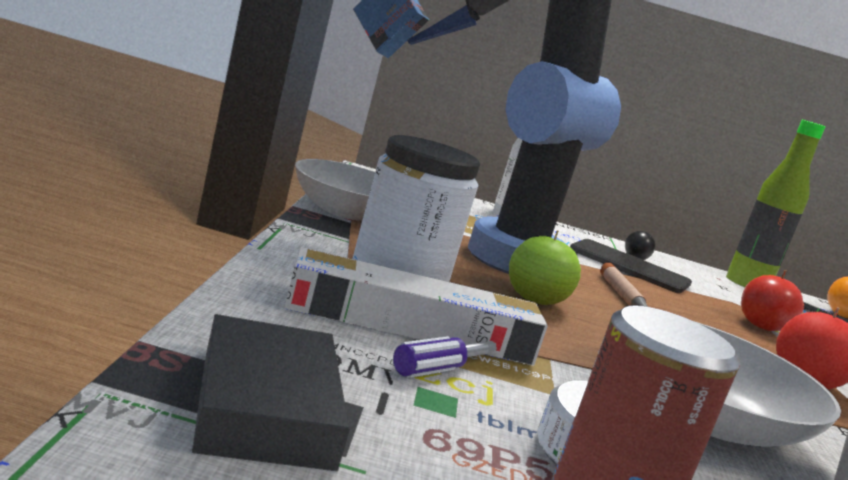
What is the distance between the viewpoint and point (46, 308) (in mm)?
1796

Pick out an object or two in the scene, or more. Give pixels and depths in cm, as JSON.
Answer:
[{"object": "box", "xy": [390, 22], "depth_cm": 103.2}, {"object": "bottle", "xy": [776, 211], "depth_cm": 106.3}]

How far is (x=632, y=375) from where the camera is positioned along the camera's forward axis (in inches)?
15.37

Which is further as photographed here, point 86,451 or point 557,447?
point 557,447

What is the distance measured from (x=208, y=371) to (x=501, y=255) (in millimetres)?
456

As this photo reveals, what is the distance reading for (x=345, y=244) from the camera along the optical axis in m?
0.80

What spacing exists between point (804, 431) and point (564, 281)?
0.833ft

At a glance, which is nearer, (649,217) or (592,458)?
(592,458)

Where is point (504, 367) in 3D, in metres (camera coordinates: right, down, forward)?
(0.062, 0.097, 0.618)

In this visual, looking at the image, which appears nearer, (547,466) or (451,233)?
(547,466)

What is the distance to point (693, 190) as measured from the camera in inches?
53.36

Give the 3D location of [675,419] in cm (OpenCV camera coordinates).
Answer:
(12.0, 8.6, 38.6)

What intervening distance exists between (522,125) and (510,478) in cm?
44.6

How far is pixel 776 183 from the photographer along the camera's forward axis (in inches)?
41.89

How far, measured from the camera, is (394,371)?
56.0 cm

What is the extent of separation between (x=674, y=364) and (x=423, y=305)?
10.21 inches

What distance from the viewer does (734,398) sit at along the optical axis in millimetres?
667

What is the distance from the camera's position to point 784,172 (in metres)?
1.06
